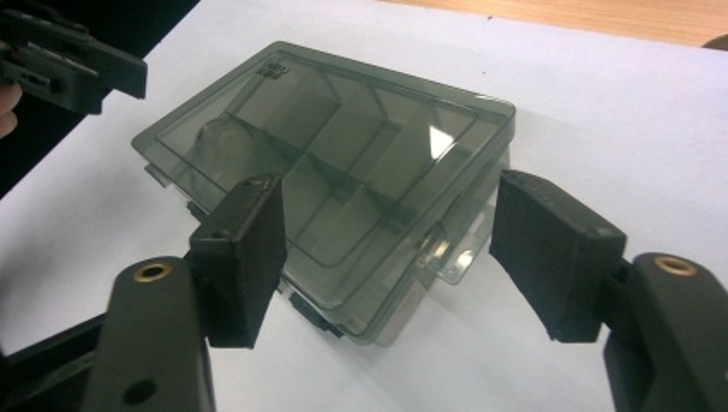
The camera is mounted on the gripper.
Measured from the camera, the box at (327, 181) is 22.4 centimeters away.
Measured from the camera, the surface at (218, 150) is 26.5 centimeters away.
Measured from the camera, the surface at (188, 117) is 28.5 centimeters away.
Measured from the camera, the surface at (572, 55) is 23.7 centimeters away.
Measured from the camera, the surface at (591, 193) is 19.4 centimeters away.
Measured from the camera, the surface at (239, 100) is 28.6 centimeters away.
